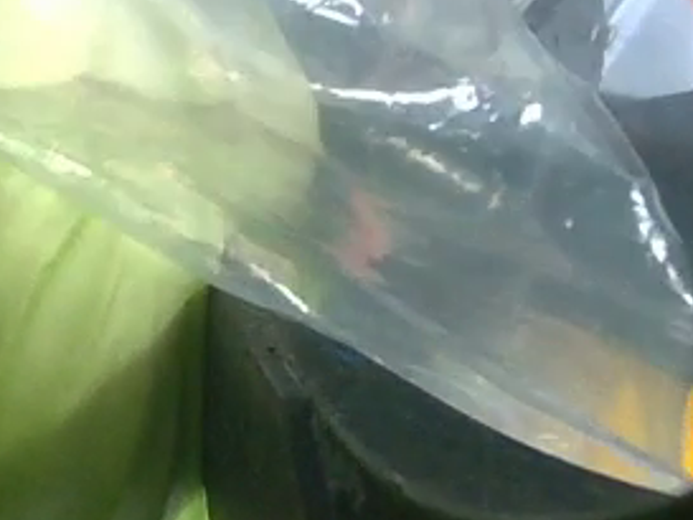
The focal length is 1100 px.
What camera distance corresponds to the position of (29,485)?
0.392 feet

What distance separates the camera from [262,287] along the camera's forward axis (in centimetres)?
13.2

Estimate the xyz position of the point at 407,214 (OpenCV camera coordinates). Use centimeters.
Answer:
(0.8, -0.7, 17.4)

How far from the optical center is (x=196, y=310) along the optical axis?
0.419 feet

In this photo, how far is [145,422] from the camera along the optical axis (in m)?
0.125

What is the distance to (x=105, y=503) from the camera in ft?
0.408

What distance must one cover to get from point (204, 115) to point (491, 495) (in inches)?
2.53

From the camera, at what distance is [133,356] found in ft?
0.396

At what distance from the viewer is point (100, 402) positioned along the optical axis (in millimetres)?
120

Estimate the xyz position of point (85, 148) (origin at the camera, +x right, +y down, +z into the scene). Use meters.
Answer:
(-0.027, -0.012, 0.114)

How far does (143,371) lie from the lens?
122 mm

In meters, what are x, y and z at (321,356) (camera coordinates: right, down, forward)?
(-0.003, 0.009, 0.106)

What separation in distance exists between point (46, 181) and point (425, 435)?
47 mm

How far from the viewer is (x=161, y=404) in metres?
0.126
